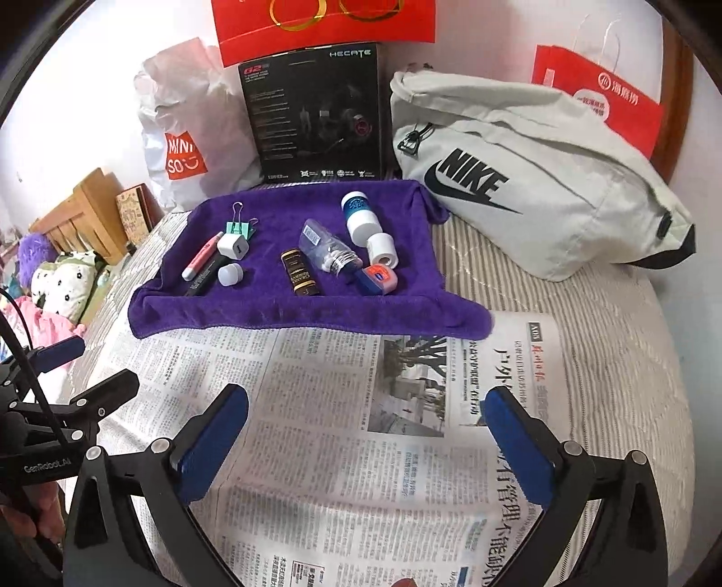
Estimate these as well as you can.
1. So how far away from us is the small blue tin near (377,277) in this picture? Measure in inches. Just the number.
10.4
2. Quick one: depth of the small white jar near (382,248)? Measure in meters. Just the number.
0.278
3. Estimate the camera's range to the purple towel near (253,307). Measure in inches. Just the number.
9.5
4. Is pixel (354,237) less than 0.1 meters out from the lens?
no
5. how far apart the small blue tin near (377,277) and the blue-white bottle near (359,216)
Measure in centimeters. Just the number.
8.5
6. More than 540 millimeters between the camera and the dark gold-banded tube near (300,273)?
no
